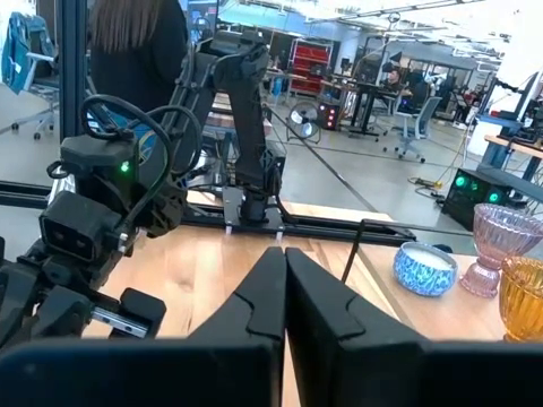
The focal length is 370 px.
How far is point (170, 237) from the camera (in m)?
0.691
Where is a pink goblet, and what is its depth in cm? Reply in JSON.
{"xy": [508, 233], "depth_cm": 37.0}
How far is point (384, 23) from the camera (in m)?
4.957
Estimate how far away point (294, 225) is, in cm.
80.1
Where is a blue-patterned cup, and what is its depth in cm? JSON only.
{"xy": [425, 269], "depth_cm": 36.8}
